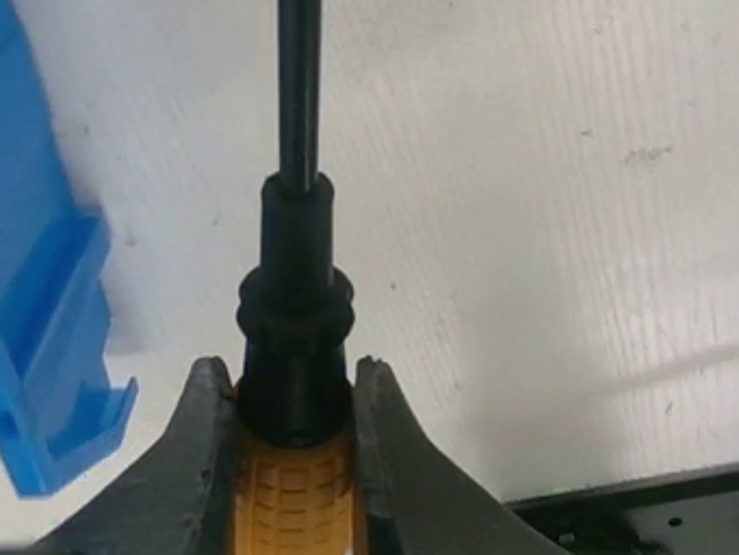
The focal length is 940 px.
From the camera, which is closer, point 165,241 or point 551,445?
point 165,241

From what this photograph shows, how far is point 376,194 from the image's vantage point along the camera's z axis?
35.4 cm

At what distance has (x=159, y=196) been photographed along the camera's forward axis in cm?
35.7

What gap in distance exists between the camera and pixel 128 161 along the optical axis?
0.347m

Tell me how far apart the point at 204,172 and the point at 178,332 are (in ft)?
0.265

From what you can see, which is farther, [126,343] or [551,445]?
[551,445]

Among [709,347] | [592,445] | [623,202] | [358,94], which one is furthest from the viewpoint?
[592,445]

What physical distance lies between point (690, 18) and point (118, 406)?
248 mm

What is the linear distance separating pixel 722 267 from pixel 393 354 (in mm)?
135

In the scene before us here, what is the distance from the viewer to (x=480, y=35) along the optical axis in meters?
0.317

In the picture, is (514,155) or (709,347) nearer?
(514,155)

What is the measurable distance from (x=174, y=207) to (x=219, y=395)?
0.826ft

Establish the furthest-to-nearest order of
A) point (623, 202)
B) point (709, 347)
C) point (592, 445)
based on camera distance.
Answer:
point (592, 445) → point (709, 347) → point (623, 202)

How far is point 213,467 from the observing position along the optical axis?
94mm

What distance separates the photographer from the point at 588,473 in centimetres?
44.2

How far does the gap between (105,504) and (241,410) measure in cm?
4.1

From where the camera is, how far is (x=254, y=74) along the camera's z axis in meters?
0.326

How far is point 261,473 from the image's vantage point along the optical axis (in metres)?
0.128

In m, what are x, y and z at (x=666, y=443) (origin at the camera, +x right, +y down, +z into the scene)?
(0.132, 0.074, 0.429)

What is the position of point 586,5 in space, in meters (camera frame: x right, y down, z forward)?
(0.071, -0.090, 0.311)

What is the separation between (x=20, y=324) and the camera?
29.3 cm

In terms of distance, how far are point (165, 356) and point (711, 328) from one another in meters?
0.228

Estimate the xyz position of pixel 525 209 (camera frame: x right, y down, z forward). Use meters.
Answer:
(0.058, -0.026, 0.357)
